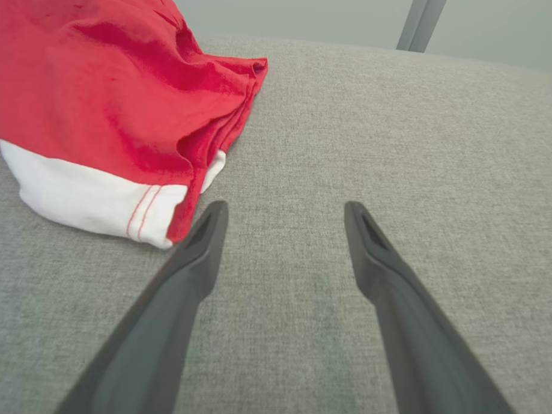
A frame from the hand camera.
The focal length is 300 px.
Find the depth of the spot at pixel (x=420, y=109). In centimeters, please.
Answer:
Roughly 23.1 cm from the viewpoint.
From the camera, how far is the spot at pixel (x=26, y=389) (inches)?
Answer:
Around 4.0 in.
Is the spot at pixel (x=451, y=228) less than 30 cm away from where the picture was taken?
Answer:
Yep
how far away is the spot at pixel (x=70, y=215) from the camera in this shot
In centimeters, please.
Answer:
It's about 13.5 cm away.
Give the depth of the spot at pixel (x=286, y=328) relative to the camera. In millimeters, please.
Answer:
Approximately 122 mm.
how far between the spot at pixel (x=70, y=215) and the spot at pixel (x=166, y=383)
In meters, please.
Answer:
Looks like 0.106 m.
